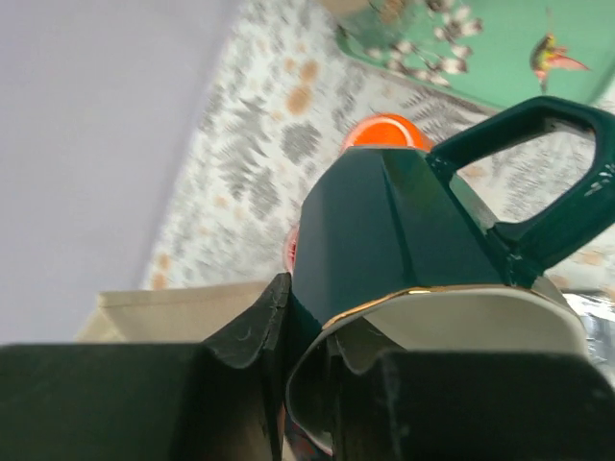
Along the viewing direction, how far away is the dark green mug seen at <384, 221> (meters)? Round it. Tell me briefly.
Roughly 0.11 metres from the viewpoint.
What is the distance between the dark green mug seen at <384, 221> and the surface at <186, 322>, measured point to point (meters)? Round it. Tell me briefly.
Straight line: 0.29 metres.
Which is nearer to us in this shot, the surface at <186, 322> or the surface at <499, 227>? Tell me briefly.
The surface at <499, 227>, it seems.
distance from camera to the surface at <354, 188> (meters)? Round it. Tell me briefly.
0.13 metres, roughly.
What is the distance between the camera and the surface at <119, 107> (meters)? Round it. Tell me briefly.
0.52 metres or so.
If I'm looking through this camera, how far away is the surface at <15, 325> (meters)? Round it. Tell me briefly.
Maybe 0.53 metres.
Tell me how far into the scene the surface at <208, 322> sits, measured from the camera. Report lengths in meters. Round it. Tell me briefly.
It's about 0.37 metres away.
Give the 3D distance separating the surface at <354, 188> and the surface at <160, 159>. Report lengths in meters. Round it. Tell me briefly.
They're about 0.55 metres apart.
